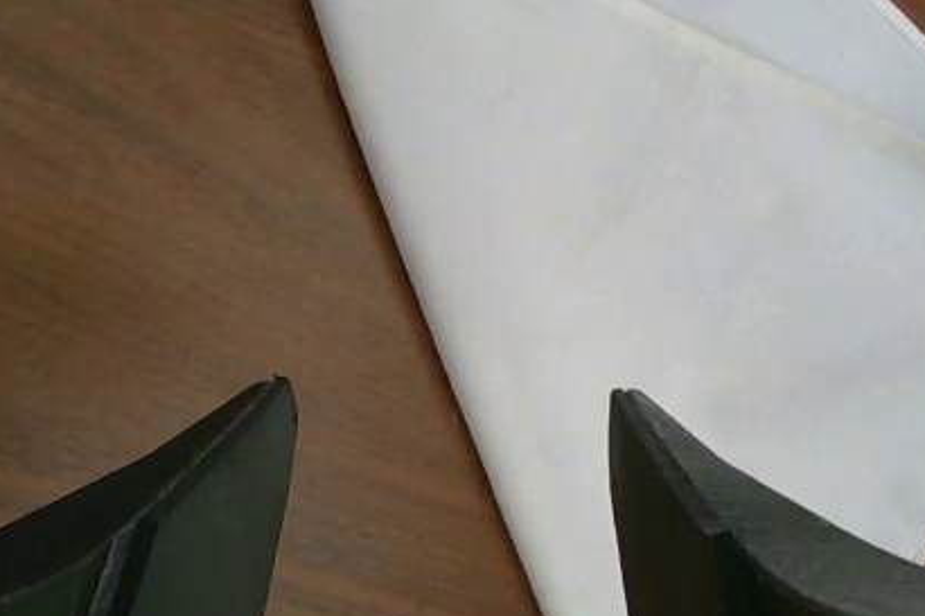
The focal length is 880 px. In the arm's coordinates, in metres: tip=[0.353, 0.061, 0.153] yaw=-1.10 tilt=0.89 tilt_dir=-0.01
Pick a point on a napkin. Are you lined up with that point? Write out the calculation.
Napkin: at (675, 165)
Spot straight below the gripper: (232, 302)
Error right in the image ≈ 0.175 m
Error up in the image ≈ 0.044 m
Image right, in the arm's axes = (cos(yaw), sin(yaw)) = (cos(-1.10), sin(-1.10)) = (0.454, -0.891)
Image up, in the arm's axes = (-sin(yaw), cos(yaw)) = (0.891, 0.454)
Move = error right × image right + error up × image up = 0.175 × (0.454, -0.891) + 0.044 × (0.891, 0.454) = (0.119, -0.136) m
Goal = tip + move = (0.353, 0.061) + (0.119, -0.136) = (0.472, -0.075) m
Length of the move = √(0.119² + (-0.136)²) = 0.181 m
Lined up (within 0.02 m)? 0.181 ≥ 0.02, so no
